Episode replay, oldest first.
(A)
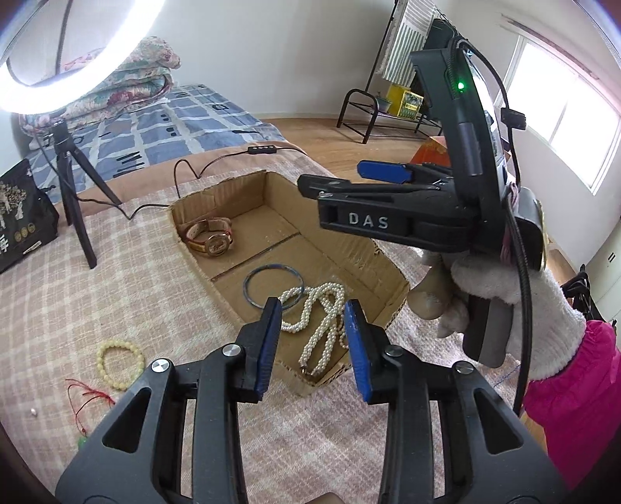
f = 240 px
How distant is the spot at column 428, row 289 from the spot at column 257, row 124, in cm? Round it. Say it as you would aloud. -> Seventy-two centimetres.
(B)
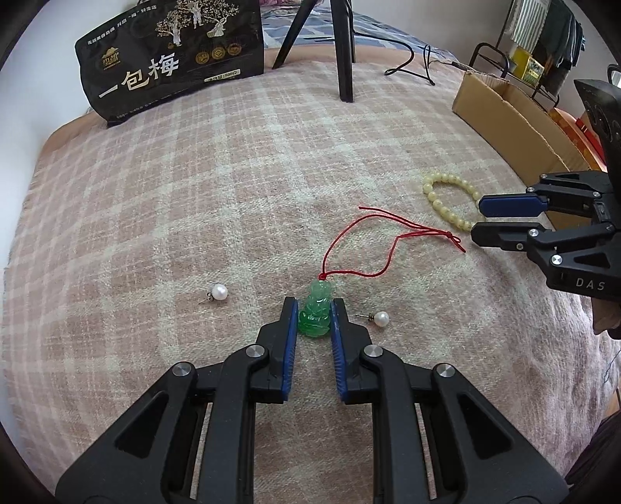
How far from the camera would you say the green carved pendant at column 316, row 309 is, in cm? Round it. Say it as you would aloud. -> Eleven centimetres.
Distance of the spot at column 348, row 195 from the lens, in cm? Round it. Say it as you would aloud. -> Sixteen centimetres.
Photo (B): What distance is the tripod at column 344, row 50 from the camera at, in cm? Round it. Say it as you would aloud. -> Nineteen centimetres.
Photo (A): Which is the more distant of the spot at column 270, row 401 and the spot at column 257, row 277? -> The spot at column 257, row 277.
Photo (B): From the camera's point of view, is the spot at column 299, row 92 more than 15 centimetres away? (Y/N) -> Y.
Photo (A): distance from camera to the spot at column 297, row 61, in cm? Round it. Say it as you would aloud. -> One hundred thirty-six centimetres.
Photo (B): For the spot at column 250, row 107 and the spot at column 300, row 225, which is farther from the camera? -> The spot at column 250, row 107.
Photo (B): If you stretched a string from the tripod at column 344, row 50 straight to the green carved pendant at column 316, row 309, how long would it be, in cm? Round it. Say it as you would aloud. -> Twenty-six centimetres.
